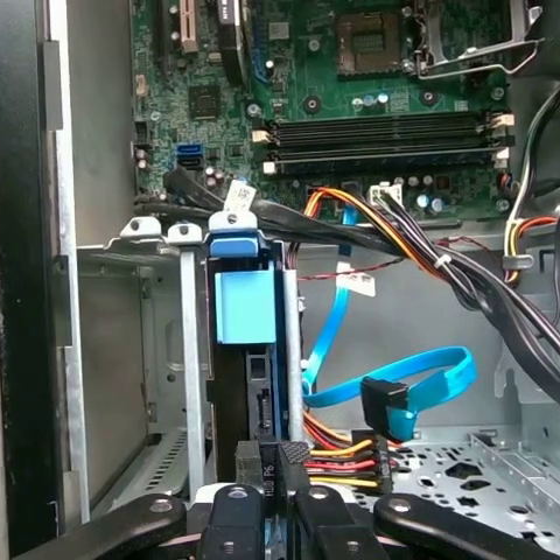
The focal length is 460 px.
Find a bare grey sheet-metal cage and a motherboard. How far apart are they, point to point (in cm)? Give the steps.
Bare grey sheet-metal cage: pixel (174, 349), depth ≈ 32.7 cm
Motherboard: pixel (383, 69), depth ≈ 29.9 cm
Difference in the image plane ≈ 23.2 cm
Depth difference = 32.7 − 29.9 = 2.8 cm
Straight-line distance = √(difference in the image plane² + depth difference²) = √(23.2² + 2.8²) = 23.4 cm
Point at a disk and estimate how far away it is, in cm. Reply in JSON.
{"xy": [245, 349], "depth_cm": 17.2}
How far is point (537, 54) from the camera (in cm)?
27.2
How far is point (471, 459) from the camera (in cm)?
28.2
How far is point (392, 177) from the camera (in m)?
0.292
